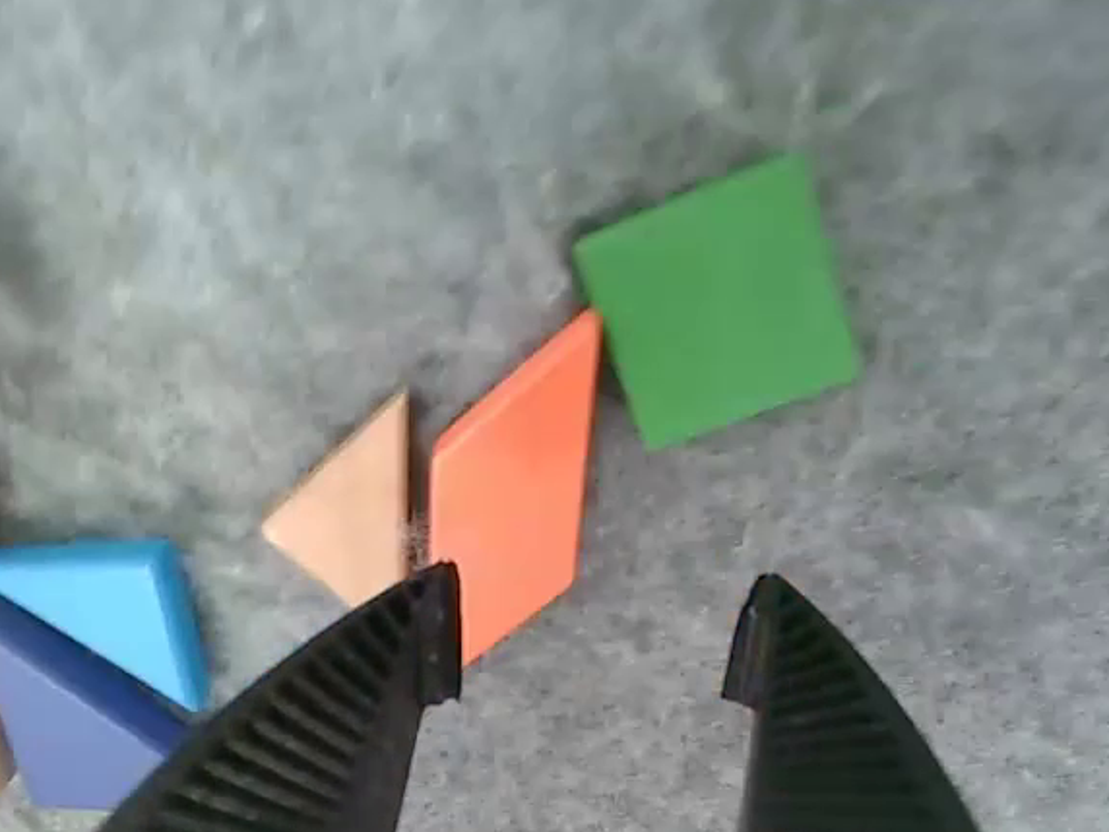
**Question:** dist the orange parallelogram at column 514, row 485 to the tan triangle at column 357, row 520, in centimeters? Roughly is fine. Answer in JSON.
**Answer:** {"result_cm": 3}

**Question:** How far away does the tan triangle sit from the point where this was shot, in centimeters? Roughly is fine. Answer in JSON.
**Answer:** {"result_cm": 15}

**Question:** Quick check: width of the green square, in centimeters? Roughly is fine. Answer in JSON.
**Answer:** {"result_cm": 4}

